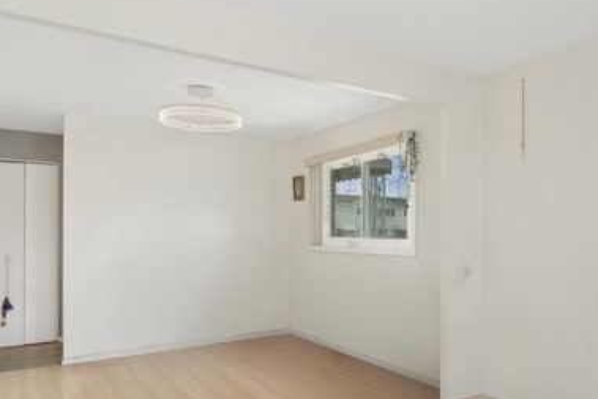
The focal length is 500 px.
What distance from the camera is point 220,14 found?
2.61 m

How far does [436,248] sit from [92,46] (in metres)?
2.79

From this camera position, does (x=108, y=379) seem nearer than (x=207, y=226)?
Yes

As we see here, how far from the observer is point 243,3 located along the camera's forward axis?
8.47 feet

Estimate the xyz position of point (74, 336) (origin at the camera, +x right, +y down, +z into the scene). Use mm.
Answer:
(-2091, 1318, 5115)

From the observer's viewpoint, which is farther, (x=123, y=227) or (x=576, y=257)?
(x=123, y=227)

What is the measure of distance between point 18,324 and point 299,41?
16.1 feet

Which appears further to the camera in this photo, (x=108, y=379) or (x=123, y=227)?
(x=123, y=227)

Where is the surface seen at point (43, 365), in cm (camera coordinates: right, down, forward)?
(-235, 156, 507)

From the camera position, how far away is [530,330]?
306cm

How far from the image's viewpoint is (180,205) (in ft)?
18.8

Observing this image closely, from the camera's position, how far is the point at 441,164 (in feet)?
11.4

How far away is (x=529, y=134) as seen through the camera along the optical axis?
3151mm

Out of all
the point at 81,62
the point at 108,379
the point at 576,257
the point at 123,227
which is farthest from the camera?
the point at 123,227

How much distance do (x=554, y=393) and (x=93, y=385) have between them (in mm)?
3554

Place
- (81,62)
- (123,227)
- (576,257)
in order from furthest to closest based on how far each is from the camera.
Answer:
(123,227), (81,62), (576,257)

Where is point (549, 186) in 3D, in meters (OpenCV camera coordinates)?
(1.61, -0.08, 2.97)

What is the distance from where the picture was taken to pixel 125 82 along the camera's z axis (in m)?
4.00

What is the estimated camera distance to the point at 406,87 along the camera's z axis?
3.25 m

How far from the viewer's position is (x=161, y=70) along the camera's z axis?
12.1 feet

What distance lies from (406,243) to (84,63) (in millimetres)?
2795

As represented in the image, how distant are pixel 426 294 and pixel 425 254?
33 centimetres

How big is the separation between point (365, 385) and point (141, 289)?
2687 mm
